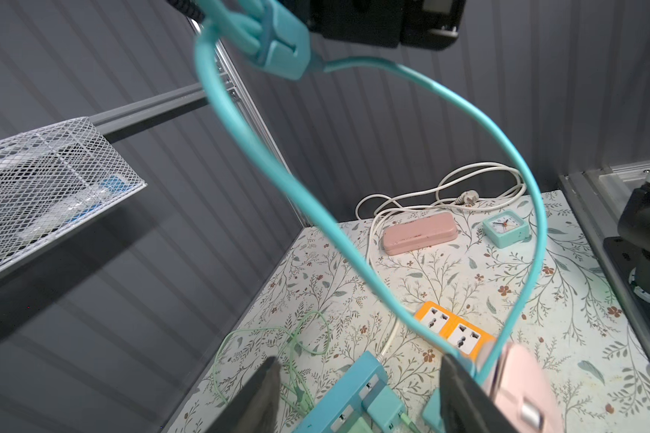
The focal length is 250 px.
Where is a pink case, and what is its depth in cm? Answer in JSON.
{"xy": [433, 230], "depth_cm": 55.5}
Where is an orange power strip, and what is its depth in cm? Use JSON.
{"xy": [453, 328], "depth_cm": 37.0}
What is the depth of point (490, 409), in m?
0.068
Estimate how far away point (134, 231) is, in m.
0.479
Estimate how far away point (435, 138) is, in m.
0.615
